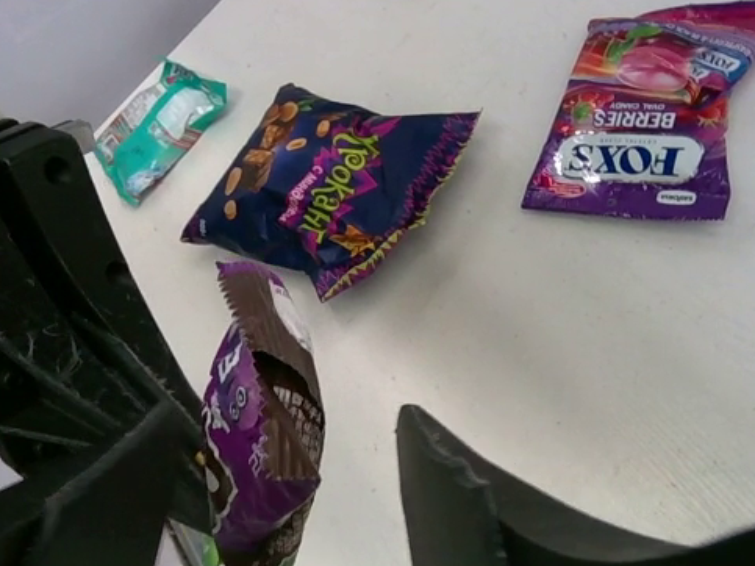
How wide is the green-white packet at (166, 116) from the gripper's point of view? [centimetres] Round it.
Answer: Probably around 15 centimetres.
What depth would a depth sensor at the camera report for the green-white packet at (166, 116)? [centimetres] Round it.
Answer: Depth: 67 centimetres.
